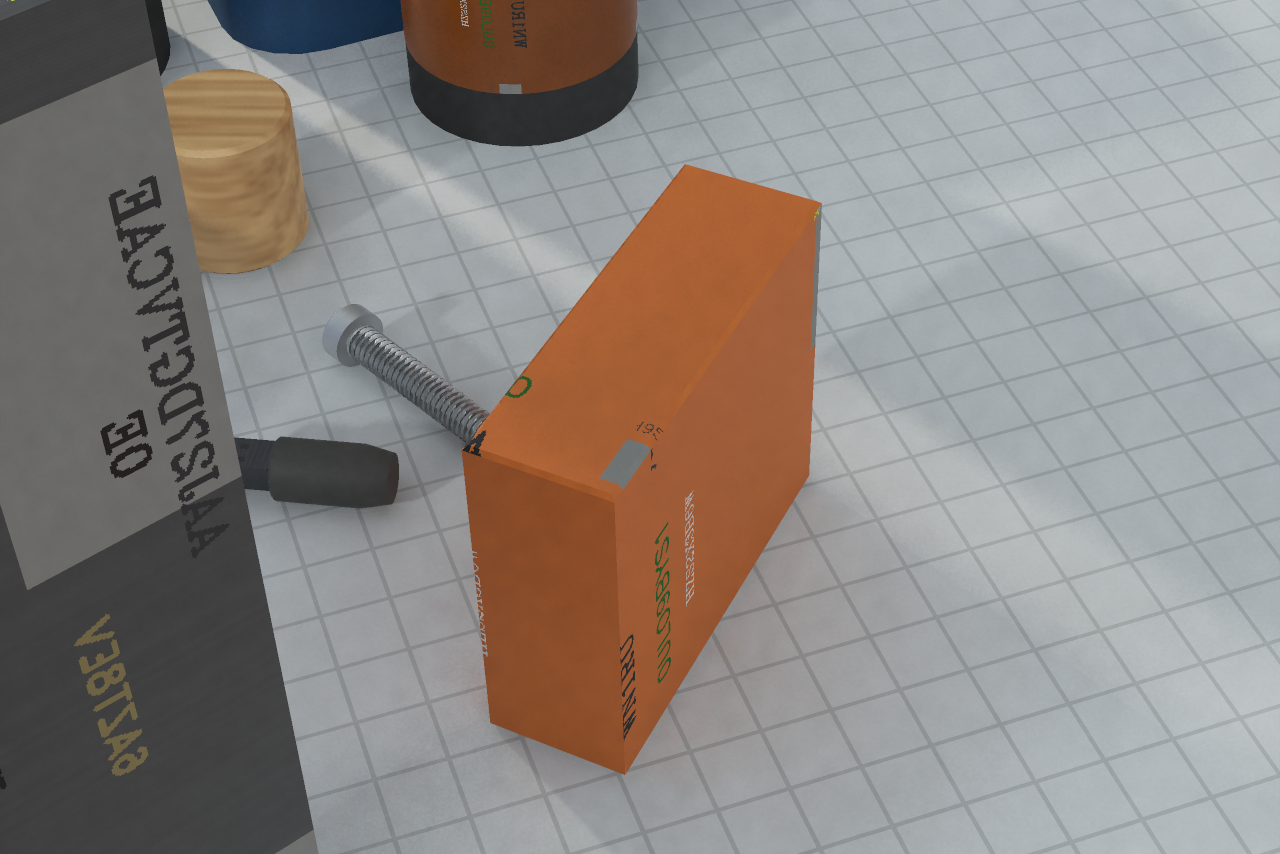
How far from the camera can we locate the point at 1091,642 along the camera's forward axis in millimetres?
408

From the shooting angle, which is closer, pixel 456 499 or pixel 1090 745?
pixel 1090 745

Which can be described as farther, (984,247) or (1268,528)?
(984,247)

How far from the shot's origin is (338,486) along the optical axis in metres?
0.429

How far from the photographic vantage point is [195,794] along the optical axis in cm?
25.8

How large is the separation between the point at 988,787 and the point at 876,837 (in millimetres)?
23

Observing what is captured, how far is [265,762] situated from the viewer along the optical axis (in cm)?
26.3

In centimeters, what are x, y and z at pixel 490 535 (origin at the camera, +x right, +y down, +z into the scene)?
(-2.4, 1.8, 36.0)

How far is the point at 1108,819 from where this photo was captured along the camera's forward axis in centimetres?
38.0

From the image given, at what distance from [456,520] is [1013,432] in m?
0.114

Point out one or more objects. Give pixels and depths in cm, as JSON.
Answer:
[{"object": "box", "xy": [644, 464], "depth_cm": 34.8}, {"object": "bolt", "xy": [399, 370], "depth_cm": 45.3}]

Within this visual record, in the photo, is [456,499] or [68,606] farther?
[456,499]

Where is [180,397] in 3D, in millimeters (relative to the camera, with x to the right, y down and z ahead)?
(-46, -3, 222)

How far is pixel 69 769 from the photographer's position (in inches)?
9.51

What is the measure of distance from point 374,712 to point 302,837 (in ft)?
0.405

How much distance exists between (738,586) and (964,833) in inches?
2.62

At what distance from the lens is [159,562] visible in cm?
23.3

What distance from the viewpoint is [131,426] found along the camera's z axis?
0.721 ft
